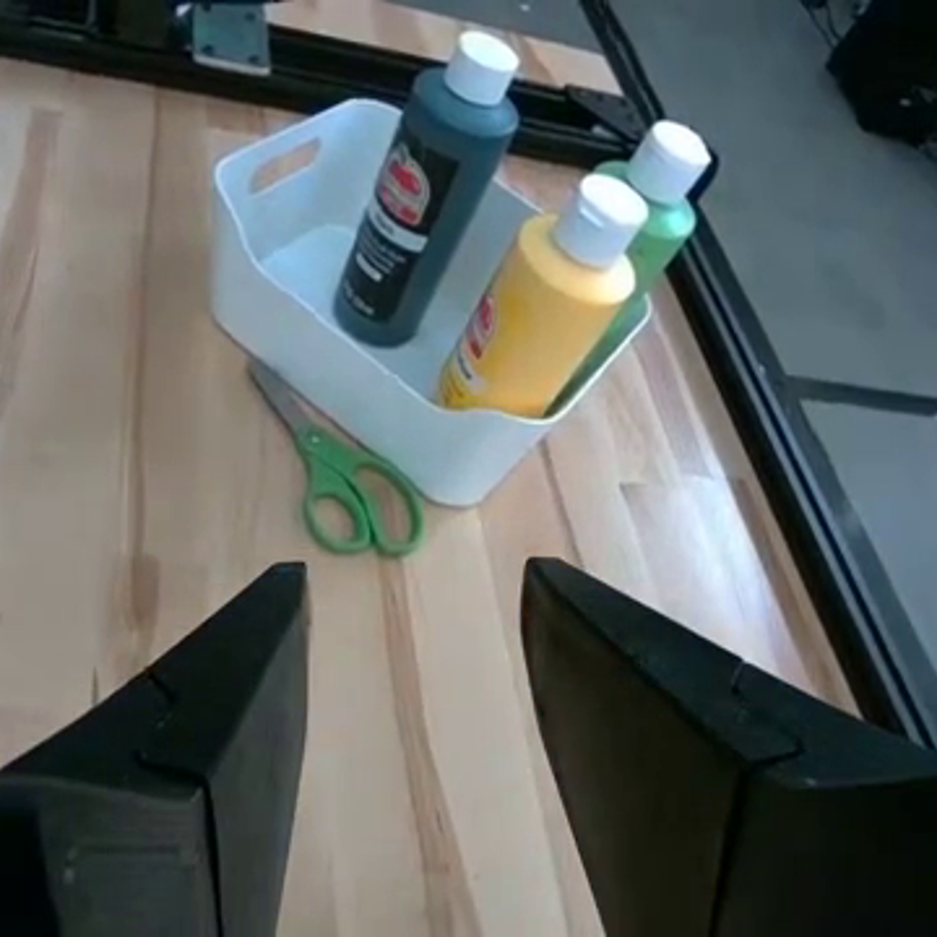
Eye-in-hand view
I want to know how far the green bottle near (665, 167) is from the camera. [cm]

The camera is 34 cm from the green bottle near (665, 167).

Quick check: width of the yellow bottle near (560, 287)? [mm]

Roughly 45 mm.

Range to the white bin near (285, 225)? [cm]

I'd say 47 cm.

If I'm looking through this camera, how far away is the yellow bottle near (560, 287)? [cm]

The depth is 31 cm.

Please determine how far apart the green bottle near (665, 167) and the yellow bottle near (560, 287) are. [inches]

That's roughly 3 in.

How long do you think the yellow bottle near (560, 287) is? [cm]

I'd say 10 cm.

